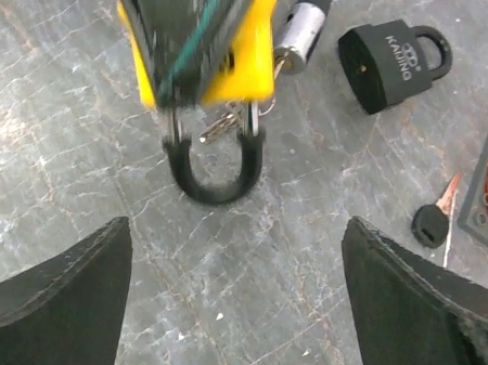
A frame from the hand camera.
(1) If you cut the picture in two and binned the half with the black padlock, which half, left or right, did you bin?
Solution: Right
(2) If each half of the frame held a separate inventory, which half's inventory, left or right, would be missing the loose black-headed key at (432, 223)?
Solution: Left
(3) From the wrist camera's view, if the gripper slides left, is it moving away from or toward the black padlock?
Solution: Away from
